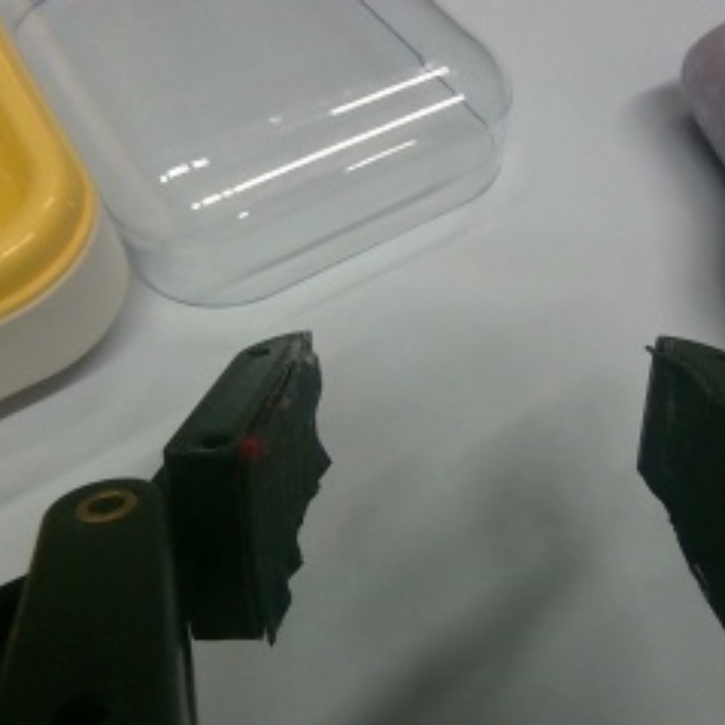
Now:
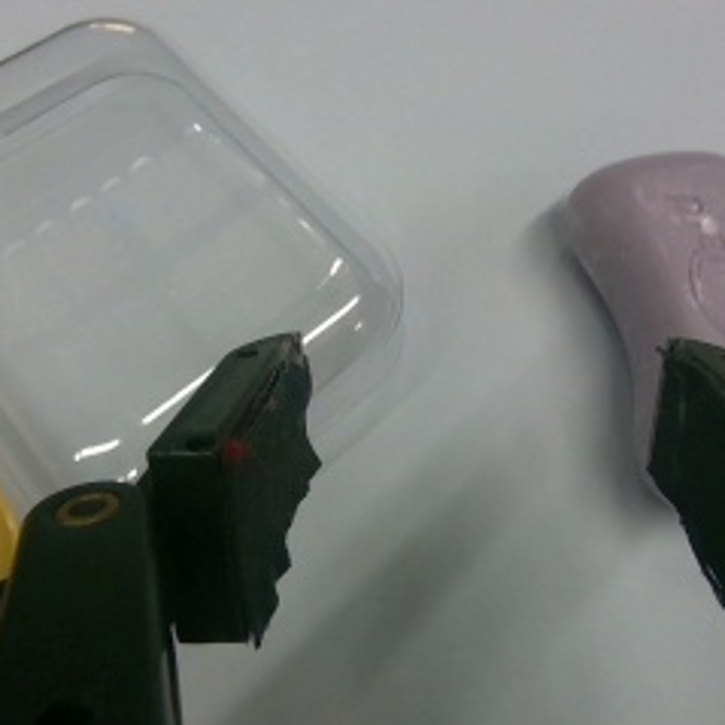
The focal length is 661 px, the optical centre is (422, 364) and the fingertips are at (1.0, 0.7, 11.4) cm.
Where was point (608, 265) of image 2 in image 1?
out of view
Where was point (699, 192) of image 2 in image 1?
out of view
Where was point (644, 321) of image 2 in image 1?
out of view
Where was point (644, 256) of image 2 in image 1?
out of view
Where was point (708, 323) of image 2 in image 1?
out of view
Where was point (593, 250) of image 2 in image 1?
[711, 85]
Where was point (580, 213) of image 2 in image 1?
[700, 56]
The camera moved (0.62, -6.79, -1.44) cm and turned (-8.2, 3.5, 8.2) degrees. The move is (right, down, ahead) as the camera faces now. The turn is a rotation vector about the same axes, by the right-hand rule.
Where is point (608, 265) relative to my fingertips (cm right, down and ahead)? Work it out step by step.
In image 1: out of view, so can't triangulate
Estimated depth ≈ 15.8 cm
Right of the camera = (x − centre x) × depth / focal length = (608 − 422) × 15.8 / 661 = 4.4 cm
Down from the camera = (y − centre y) × depth / focal length = (265 − 364) × 15.8 / 661 = -2.4 cm
Offset = (right, down, depth) − fingertips = (4.4, -2.4, 15.8) − (1.0, 0.7, 11.4) = (3.4, -3.1, 4.4) cm
Between the fingers? no
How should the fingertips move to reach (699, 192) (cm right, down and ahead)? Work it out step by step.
In image 1: out of view, so can't triangulate
Estimated depth ≈ 15.5 cm
Right of the camera = (x − centre x) × depth / focal length = (699 − 422) × 15.5 / 661 = 6.5 cm
Down from the camera = (y − centre y) × depth / focal length = (192 − 364) × 15.5 / 661 = -4.0 cm
Offset = (right, down, depth) − fingertips = (6.5, -4.0, 15.5) − (1.0, 0.7, 11.4) = (5.5, -4.7, 4.1) cm
Between the fingers? no
